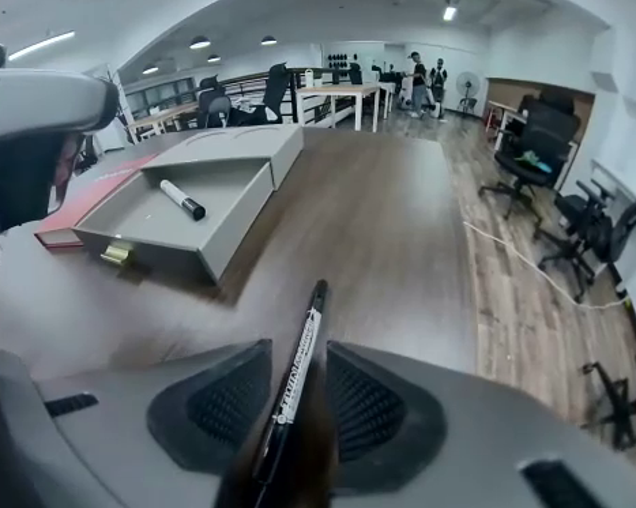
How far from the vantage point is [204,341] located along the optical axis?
12.4 centimetres

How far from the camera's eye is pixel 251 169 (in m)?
0.249

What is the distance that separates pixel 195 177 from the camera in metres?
0.265

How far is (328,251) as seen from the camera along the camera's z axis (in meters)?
0.181

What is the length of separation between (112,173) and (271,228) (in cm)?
39.3

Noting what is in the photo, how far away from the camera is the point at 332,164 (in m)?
0.309

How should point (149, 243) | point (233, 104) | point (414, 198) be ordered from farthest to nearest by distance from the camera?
1. point (233, 104)
2. point (414, 198)
3. point (149, 243)

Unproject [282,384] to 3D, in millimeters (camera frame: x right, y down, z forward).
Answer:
(-20, 78, 110)

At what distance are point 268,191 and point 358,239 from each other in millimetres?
124

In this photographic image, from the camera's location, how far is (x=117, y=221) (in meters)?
0.213

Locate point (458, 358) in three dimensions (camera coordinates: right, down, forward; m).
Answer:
(0.092, 0.068, 0.114)

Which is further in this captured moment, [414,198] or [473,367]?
[414,198]

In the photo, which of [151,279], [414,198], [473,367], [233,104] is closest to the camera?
[473,367]

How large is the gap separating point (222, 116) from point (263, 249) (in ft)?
7.838

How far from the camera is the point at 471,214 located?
4.631 ft

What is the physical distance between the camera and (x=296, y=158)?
1.085ft

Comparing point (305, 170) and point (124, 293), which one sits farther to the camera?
point (305, 170)

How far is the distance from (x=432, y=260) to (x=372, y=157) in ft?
0.754

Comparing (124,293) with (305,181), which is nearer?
(124,293)

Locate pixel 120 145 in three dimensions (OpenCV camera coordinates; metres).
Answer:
(-5.182, -2.878, 3.600)

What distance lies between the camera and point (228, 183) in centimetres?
25.6

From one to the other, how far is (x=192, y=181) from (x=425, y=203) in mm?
322

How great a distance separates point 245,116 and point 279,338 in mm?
2435
